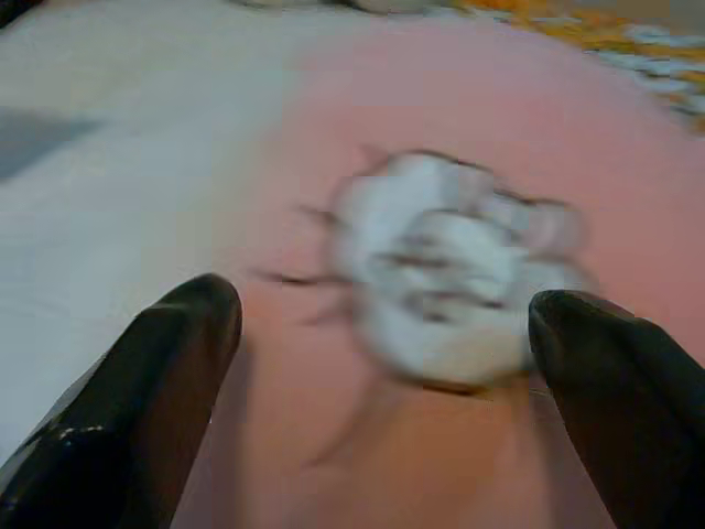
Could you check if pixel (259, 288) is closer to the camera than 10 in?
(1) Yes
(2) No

1

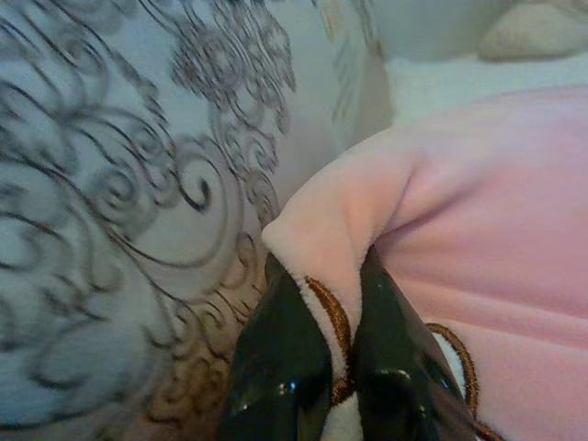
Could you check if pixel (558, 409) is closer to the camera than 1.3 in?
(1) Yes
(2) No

2

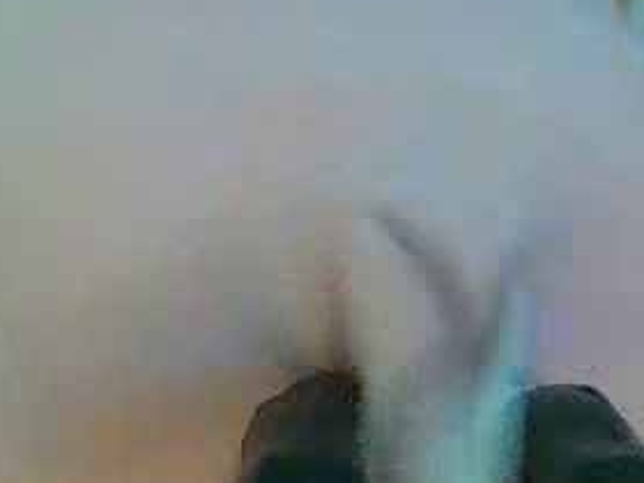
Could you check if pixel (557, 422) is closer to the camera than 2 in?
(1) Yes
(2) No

2

